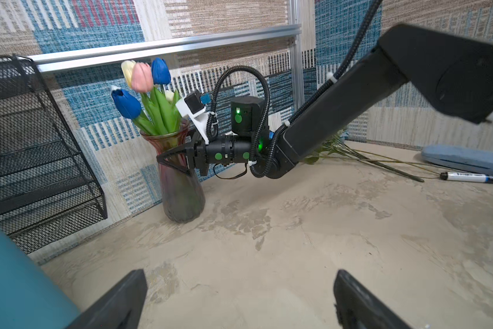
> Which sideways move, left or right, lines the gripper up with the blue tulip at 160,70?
Left
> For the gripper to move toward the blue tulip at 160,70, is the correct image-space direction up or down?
Up
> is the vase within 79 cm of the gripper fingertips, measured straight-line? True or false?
True
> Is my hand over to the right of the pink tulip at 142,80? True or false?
True
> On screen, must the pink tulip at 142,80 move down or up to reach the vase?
Down
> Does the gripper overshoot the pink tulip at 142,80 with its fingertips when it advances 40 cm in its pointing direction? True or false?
True
